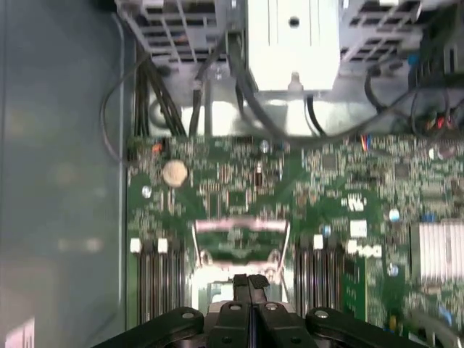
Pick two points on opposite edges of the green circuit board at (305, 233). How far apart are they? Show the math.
True span ≈ 22.9 cm
Endpoints: (127, 233), (418, 233)
Span in the image = 418 − 127 = 291 px
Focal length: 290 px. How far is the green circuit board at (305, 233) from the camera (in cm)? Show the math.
Distance from the camera = focal length × true span ÷ span in the image = 290 × 22.9 ÷ 291 = 22.8 cm
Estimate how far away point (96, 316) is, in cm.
18.5
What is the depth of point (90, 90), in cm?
17.9
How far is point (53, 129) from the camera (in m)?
0.141
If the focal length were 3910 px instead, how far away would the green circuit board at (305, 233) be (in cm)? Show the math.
Distance from the camera = focal length × true span ÷ span in the image = 3910 × 22.9 ÷ 291 = 307.7 cm
